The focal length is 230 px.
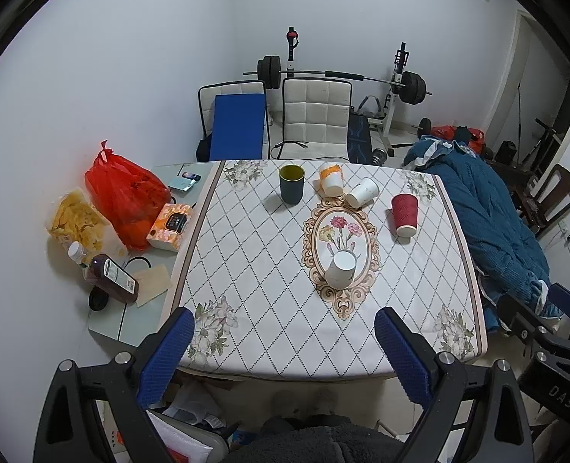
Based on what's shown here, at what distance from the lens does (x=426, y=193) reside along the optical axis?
68.2cm

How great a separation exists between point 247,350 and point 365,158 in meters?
1.774

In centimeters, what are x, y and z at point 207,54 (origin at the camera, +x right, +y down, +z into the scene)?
(-50.6, -118.8, 115.1)

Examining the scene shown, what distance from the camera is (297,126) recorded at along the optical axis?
4.602 ft

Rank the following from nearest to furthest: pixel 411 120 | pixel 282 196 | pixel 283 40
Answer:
1. pixel 282 196
2. pixel 283 40
3. pixel 411 120

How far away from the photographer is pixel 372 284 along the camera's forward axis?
520mm

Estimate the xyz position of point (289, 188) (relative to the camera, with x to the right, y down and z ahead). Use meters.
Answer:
(0.012, -0.118, 0.628)

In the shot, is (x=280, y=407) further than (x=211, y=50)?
No

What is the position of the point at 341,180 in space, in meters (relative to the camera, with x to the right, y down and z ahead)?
(0.164, -0.148, 0.651)

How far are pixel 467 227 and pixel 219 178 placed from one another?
133.4 cm

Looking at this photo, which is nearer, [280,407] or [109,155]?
[109,155]

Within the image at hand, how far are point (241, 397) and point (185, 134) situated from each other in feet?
4.645

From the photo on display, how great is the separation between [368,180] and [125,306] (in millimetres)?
780

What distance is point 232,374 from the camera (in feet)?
1.370

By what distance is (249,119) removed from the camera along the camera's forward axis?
1.239 m

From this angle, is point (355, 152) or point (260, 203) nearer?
point (260, 203)

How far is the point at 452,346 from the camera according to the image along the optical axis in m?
0.397

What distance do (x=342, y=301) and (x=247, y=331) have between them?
0.225 metres

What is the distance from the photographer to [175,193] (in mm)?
768

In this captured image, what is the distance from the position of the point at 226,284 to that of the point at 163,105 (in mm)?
906

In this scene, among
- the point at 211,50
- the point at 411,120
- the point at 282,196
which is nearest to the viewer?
the point at 282,196

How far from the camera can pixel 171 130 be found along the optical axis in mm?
992

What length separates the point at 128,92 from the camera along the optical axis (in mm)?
610
